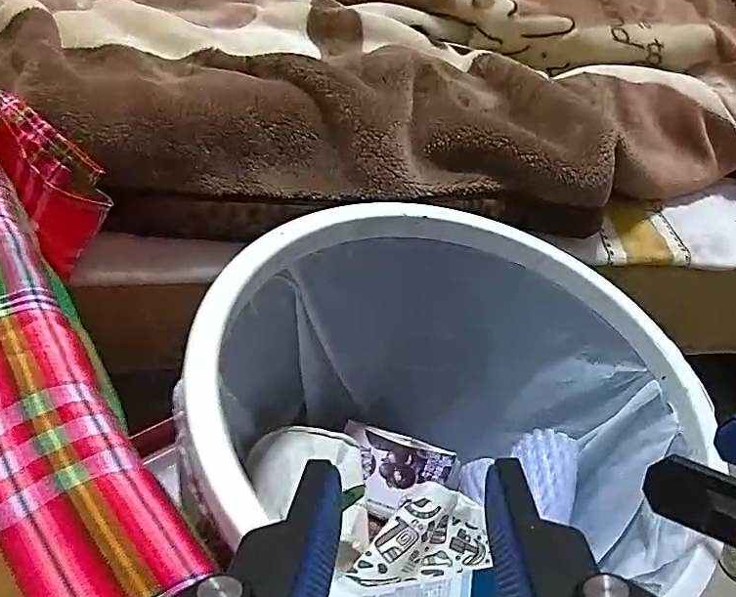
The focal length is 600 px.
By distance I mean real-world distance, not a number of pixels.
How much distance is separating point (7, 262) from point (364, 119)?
342mm

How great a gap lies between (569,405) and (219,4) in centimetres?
64.8

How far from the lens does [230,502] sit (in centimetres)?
17.2

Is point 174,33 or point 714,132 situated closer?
point 174,33

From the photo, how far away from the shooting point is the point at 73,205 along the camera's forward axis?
1.311ft

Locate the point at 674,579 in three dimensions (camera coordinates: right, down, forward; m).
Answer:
(0.115, 0.107, 0.189)

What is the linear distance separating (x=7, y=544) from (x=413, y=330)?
0.799 ft

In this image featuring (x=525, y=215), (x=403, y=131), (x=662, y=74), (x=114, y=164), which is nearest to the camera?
(x=114, y=164)

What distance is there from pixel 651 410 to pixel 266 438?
0.672ft

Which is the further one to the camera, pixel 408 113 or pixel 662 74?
pixel 662 74

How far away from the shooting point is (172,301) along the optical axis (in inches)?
18.62

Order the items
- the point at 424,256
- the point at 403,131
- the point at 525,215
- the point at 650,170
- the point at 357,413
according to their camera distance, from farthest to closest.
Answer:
the point at 650,170, the point at 525,215, the point at 403,131, the point at 357,413, the point at 424,256

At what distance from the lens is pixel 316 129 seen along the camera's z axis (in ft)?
1.645

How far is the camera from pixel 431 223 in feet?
1.040

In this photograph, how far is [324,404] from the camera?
35.3 centimetres

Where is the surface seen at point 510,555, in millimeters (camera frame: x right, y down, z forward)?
(23, 43, 93)

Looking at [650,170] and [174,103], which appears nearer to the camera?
[174,103]

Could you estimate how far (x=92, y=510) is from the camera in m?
0.164

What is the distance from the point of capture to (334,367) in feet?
1.118

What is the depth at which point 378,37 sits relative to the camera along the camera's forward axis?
28.63 inches

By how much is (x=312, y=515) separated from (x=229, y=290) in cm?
15.2

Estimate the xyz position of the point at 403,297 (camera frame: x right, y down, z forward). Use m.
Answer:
(0.019, 0.000, 0.330)

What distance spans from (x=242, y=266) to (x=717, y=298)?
2.259ft
